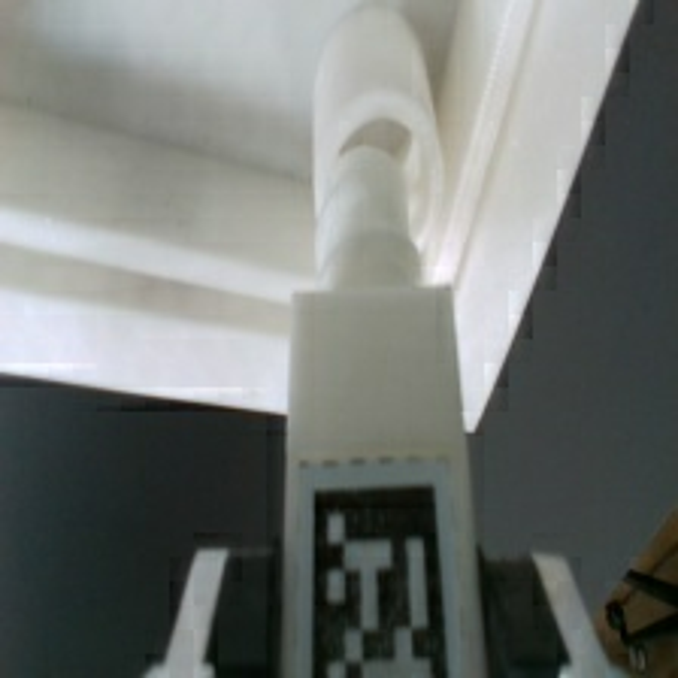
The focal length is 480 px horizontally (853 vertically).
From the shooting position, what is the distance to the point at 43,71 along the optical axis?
0.125m

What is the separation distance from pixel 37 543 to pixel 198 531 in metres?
0.075

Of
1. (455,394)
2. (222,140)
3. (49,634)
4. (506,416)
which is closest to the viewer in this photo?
(455,394)

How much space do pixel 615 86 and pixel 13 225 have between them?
16.7 centimetres

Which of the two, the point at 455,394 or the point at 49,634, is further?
the point at 49,634

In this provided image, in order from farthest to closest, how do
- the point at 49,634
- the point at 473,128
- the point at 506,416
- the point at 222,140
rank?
the point at 49,634, the point at 506,416, the point at 222,140, the point at 473,128

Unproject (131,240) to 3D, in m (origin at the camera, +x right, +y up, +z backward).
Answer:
(-0.054, 0.013, -0.122)

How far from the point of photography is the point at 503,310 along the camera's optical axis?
139 mm

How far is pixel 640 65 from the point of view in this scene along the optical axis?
142mm

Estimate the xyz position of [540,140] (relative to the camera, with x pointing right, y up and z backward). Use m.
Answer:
(0.047, 0.026, -0.116)

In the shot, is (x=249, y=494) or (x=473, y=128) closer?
(x=473, y=128)

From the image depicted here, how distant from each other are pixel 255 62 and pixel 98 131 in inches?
1.75

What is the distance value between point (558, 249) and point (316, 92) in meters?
0.095

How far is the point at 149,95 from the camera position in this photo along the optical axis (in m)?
0.129

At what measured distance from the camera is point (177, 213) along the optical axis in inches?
5.01

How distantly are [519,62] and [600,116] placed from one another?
5.7 centimetres

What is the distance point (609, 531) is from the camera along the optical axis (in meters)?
0.252

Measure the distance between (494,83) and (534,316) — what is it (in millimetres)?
86

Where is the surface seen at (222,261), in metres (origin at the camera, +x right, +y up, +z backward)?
(-0.032, 0.011, -0.126)

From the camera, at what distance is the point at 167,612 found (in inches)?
10.30

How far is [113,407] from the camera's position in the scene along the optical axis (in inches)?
7.45

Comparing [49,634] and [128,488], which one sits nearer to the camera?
[128,488]

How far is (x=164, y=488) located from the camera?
0.214 m
